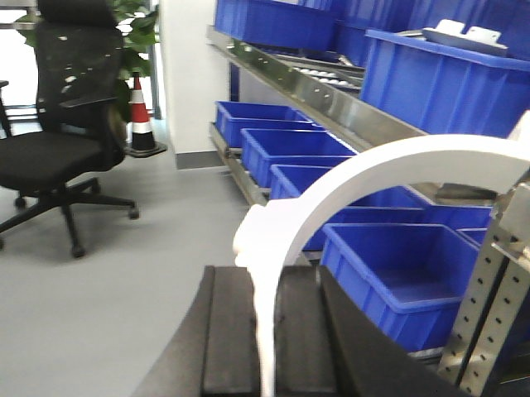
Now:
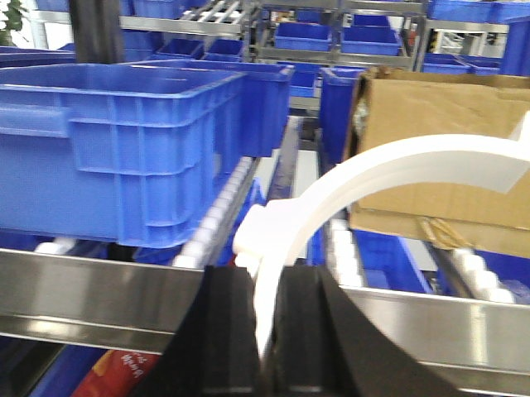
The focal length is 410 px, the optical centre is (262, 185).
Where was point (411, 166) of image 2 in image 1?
moved
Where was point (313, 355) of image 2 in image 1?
on the gripper
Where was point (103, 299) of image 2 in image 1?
hidden
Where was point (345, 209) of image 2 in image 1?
[512, 214]
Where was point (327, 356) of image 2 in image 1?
on the gripper
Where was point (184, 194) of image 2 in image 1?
hidden
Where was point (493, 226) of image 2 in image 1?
out of view
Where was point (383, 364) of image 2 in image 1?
on the gripper
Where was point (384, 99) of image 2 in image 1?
out of view
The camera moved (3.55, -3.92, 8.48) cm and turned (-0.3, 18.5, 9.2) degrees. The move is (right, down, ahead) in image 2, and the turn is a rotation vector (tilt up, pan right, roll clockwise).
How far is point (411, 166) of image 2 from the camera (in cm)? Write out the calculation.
Match in image 1: it moved, so can't triangulate
Depth ~ 15.0 cm
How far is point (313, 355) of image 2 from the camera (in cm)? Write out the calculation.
Match in image 1: it moves with the camera, so can't triangulate
Depth ~ 7.9 cm
